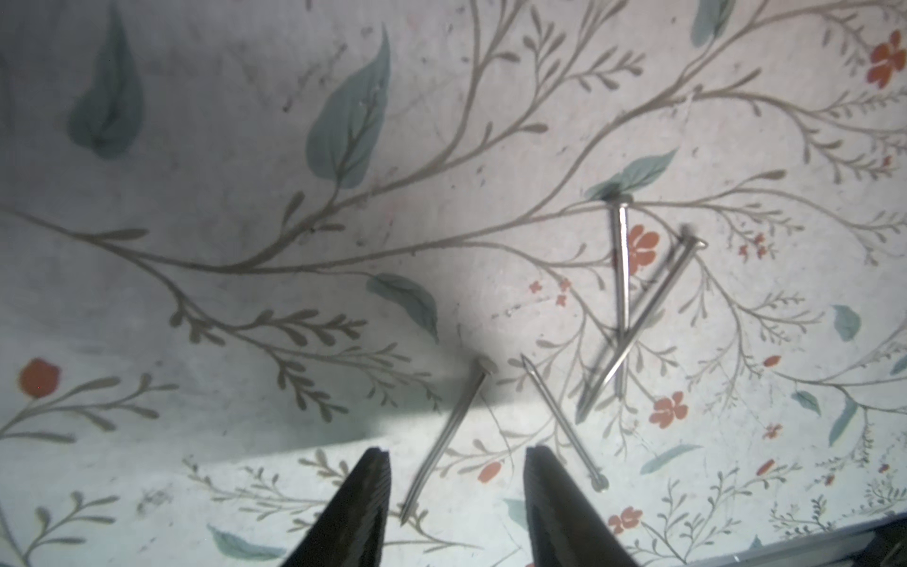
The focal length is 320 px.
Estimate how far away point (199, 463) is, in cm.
9.6
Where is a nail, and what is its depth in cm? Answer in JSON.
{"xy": [691, 243], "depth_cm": 10.1}
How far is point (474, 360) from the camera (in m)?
0.10
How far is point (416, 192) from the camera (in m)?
0.08
